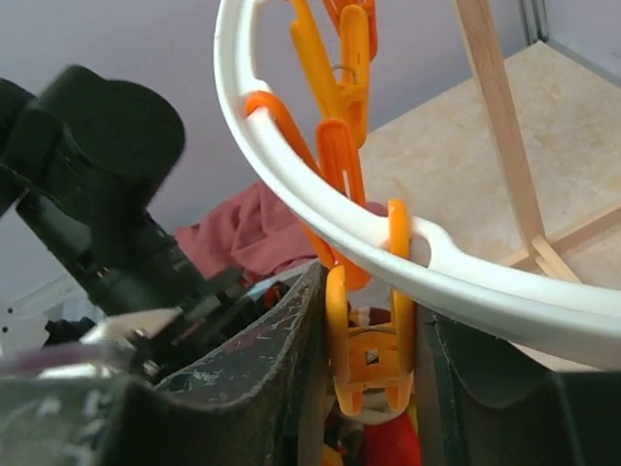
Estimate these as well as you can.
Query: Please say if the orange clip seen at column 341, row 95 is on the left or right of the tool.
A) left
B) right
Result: A) left
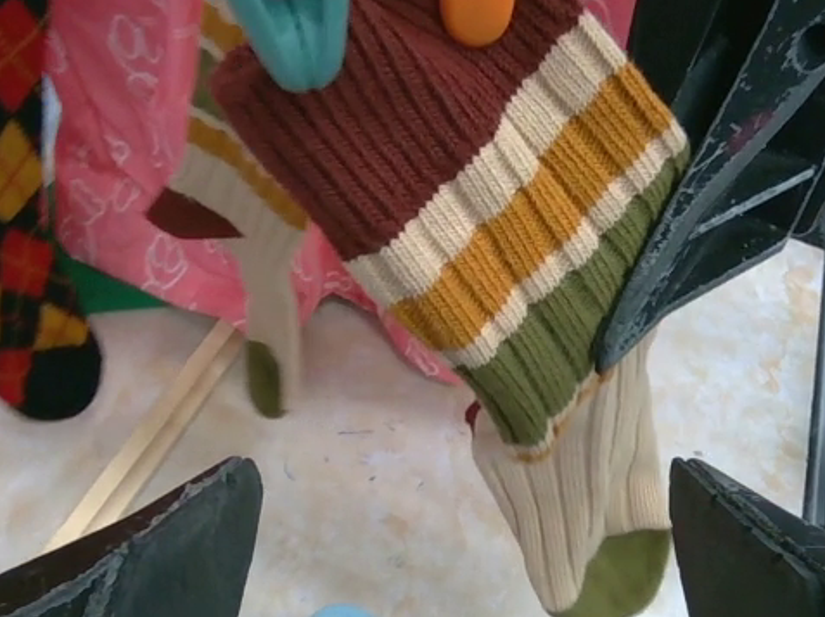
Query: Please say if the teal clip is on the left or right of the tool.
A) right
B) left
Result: B) left
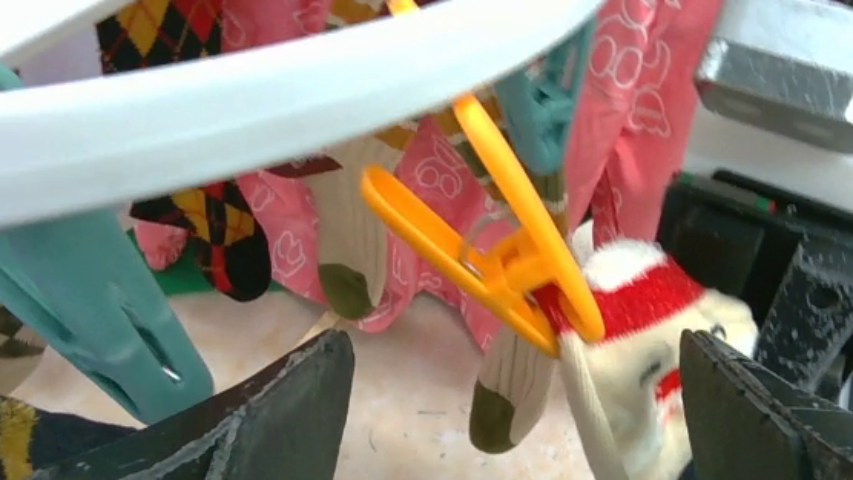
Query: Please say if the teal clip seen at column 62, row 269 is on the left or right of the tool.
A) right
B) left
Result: B) left
